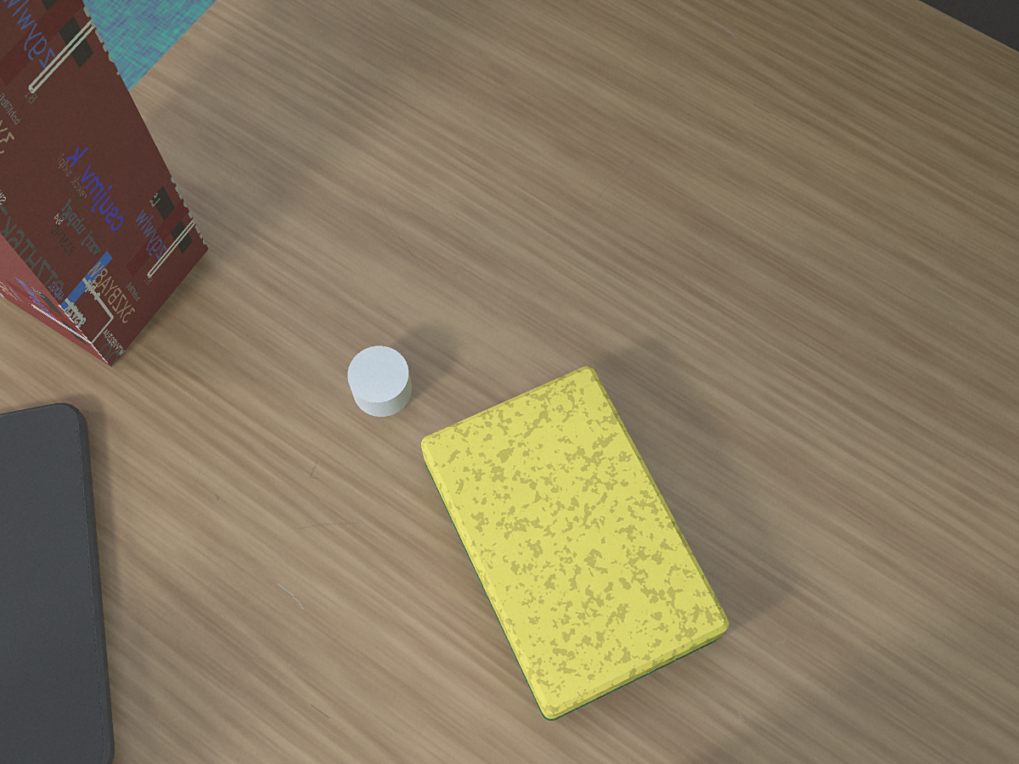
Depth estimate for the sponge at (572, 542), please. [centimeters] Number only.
44.5

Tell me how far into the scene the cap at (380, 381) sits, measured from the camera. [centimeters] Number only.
47.8

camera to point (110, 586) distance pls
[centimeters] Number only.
46.6

